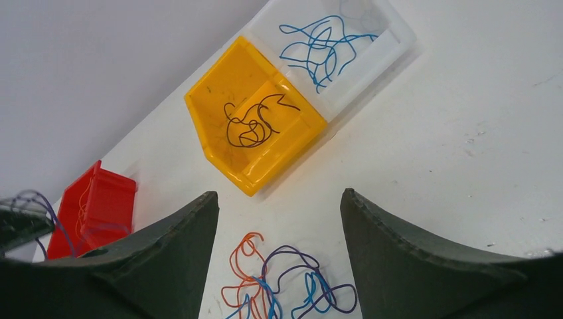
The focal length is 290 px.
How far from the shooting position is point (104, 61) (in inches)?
22.17

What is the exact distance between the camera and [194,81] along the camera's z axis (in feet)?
1.978

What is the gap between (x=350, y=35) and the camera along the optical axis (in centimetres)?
37.5

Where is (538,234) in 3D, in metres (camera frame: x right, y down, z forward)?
(0.174, 0.049, 0.193)

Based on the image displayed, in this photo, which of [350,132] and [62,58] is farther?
[62,58]

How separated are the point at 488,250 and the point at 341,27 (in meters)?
0.320

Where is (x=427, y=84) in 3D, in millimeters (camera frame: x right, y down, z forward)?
(146, -78, 287)

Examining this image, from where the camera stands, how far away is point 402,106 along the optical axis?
29.4cm

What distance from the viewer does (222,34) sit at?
23.06 inches

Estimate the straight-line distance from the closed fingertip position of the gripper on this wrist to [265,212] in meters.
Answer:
0.197

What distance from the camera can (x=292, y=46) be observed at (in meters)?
0.426

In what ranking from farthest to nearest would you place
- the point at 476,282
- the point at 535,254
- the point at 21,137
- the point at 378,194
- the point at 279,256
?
the point at 21,137 → the point at 279,256 → the point at 378,194 → the point at 535,254 → the point at 476,282

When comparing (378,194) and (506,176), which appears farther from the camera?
(378,194)

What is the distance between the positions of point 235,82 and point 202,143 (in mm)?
128

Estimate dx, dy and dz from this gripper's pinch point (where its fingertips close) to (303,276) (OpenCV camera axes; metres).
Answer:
(0.022, 0.095, 0.131)

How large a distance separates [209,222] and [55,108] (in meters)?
0.675

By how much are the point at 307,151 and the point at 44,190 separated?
31.90 inches

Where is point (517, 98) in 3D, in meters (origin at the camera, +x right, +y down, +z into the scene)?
(0.194, -0.053, 0.234)

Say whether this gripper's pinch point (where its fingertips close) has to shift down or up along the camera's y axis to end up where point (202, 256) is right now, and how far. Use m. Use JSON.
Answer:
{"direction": "down", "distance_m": 0.021}

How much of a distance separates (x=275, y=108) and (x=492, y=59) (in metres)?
0.245

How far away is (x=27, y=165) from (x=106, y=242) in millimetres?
452

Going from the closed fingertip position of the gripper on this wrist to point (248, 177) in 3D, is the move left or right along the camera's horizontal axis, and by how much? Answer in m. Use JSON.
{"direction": "left", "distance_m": 0.036}

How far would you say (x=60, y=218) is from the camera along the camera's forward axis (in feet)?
1.668

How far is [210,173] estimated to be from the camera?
438 mm

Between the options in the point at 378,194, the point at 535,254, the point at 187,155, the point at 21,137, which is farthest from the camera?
the point at 21,137

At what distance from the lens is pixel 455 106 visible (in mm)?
261

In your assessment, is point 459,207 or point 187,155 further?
point 187,155
